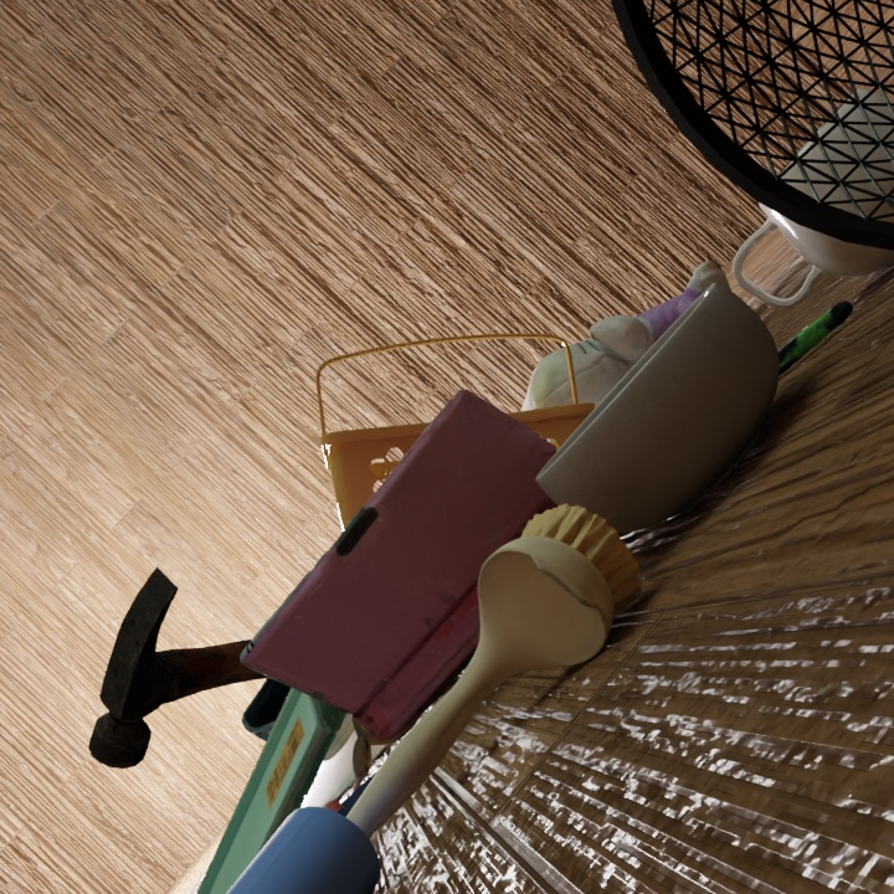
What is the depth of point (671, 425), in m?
0.52
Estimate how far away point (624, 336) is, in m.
0.95
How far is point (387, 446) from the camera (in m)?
0.74
